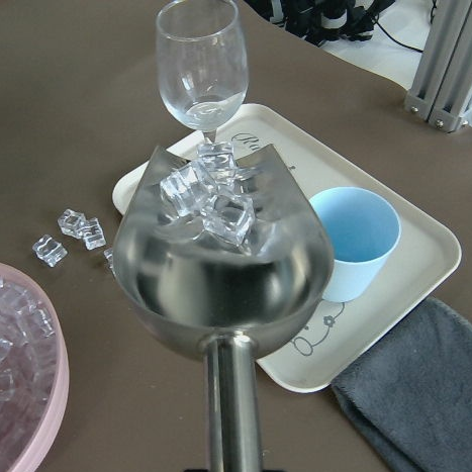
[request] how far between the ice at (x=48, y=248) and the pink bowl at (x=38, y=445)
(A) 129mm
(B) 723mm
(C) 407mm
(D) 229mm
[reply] D
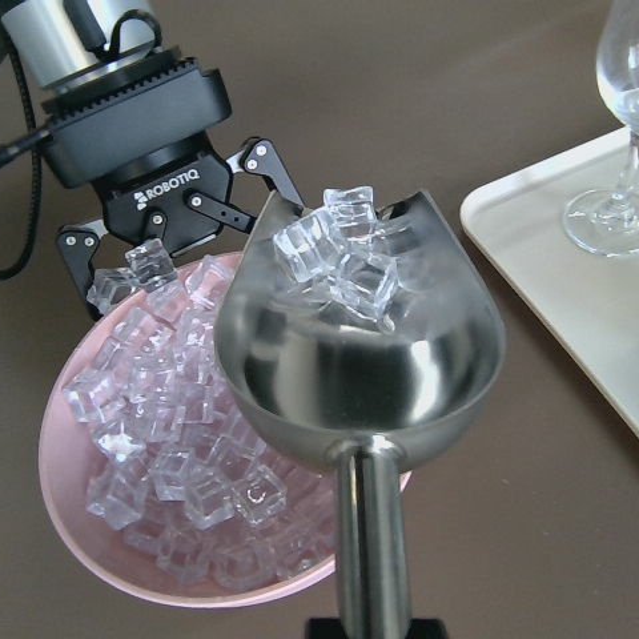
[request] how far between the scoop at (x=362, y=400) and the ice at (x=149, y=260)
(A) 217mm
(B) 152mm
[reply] A
